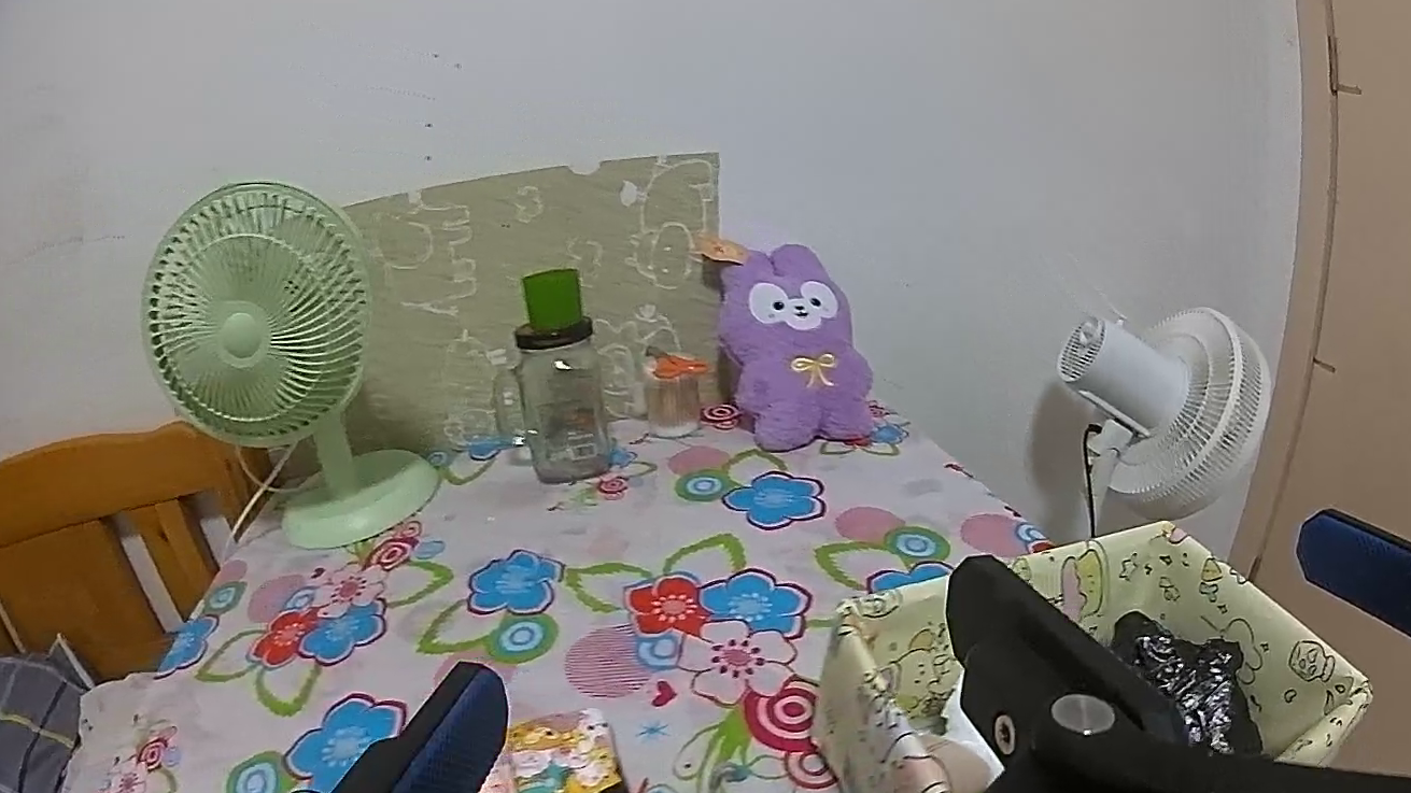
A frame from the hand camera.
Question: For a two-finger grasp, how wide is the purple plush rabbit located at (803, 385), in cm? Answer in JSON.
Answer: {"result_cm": 11.6}

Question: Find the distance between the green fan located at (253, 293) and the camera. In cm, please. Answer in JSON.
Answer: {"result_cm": 35.4}

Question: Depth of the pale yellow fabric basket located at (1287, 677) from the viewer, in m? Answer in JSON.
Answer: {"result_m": 0.222}

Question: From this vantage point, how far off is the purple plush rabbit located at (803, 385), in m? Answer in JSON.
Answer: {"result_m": 0.617}

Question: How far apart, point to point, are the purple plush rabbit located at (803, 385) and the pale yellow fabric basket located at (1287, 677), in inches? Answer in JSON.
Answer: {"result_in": 18.8}

